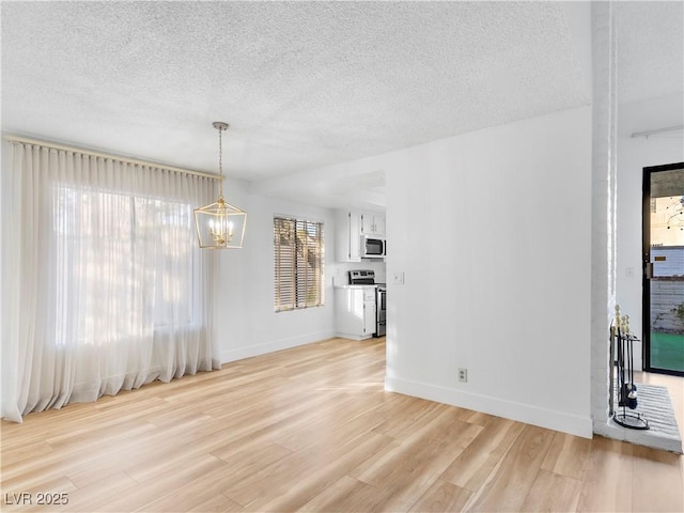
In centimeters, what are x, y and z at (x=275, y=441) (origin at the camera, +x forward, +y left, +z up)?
(279, 50, -138)

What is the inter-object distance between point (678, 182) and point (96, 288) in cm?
651

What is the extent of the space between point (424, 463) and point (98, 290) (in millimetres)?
3458

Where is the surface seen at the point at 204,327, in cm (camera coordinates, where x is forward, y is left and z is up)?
(470, 172, -89)

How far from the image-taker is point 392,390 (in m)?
3.85

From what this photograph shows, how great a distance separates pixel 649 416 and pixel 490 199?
2.10m

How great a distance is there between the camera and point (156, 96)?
265 cm

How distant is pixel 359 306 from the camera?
6.50 m

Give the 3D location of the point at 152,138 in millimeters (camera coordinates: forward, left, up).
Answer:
(3545, 1793, 1116)

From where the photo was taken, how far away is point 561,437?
2.77m

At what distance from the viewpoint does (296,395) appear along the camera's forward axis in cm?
377

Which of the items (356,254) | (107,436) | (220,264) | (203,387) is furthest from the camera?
(356,254)

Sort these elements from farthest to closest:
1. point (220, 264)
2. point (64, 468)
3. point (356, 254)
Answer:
point (356, 254), point (220, 264), point (64, 468)

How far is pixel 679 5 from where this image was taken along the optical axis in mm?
2324

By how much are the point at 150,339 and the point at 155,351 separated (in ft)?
0.65

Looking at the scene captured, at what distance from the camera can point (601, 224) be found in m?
2.80

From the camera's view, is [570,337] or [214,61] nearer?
[214,61]

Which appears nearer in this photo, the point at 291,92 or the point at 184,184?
the point at 291,92

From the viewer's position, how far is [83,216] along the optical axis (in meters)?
3.74

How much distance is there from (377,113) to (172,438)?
298cm

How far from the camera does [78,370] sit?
3713mm

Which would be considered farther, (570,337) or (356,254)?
(356,254)

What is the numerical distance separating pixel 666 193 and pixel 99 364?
6538mm
